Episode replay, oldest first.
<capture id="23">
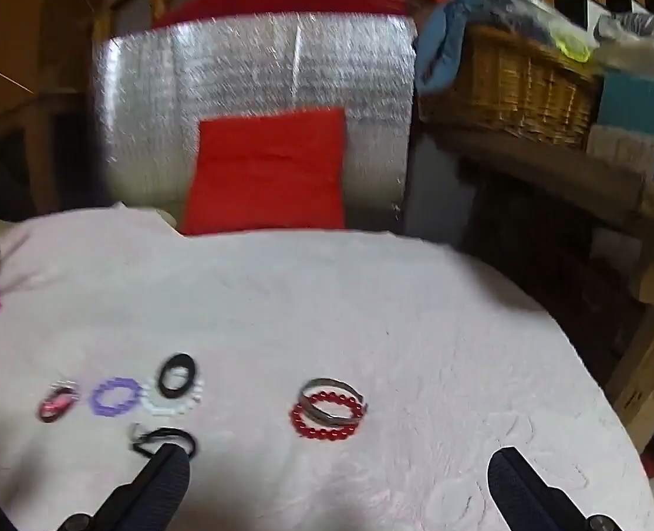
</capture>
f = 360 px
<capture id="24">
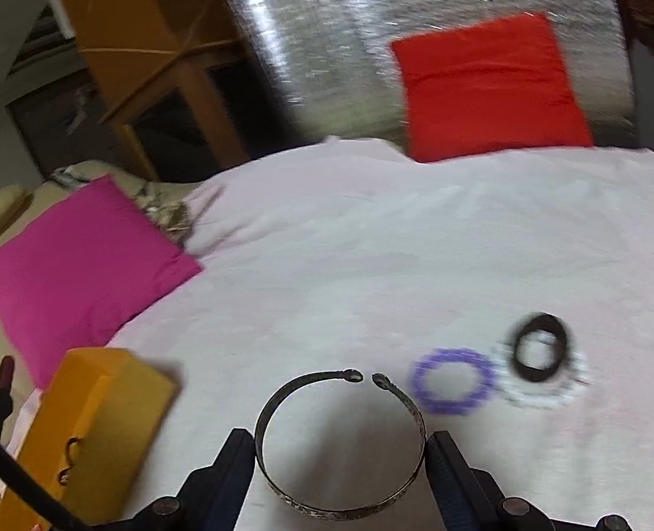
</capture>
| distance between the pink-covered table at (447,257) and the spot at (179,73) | 35.0 inches |
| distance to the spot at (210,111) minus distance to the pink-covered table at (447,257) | 21.9 inches |
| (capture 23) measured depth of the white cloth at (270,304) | 18.6 inches |
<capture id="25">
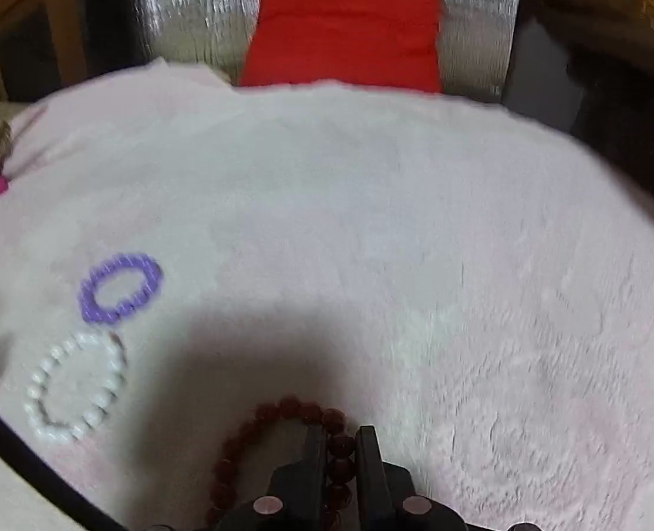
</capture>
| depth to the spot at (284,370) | 5.9 inches |
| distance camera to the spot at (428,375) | 5.8 inches |
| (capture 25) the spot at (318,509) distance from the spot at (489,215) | 9.2 inches |
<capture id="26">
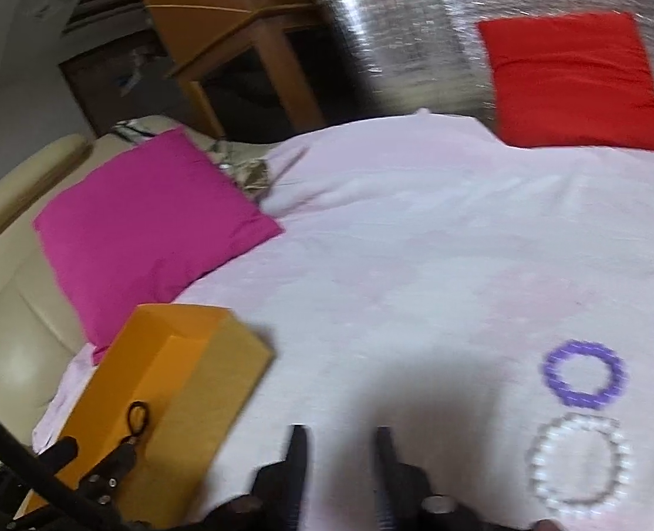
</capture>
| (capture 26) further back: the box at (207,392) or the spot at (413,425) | the box at (207,392) |
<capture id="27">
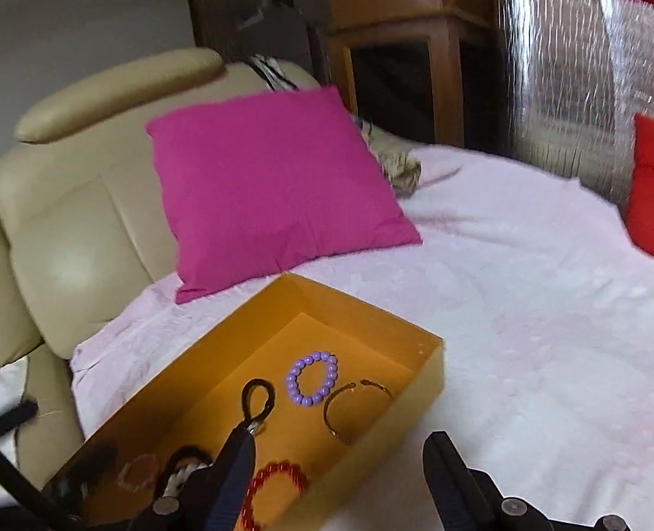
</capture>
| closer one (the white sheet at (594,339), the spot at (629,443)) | the spot at (629,443) |
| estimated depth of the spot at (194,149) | 21.4 inches |
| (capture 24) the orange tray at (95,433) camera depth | 9.0 inches |
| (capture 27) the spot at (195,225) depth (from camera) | 20.1 inches |
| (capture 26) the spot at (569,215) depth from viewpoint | 13.0 inches |
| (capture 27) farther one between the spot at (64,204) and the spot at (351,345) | the spot at (64,204) |
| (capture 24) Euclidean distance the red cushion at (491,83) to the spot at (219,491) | 32.8 inches |
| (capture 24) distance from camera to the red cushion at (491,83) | 25.8 inches |
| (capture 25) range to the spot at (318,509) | 2.6 inches |
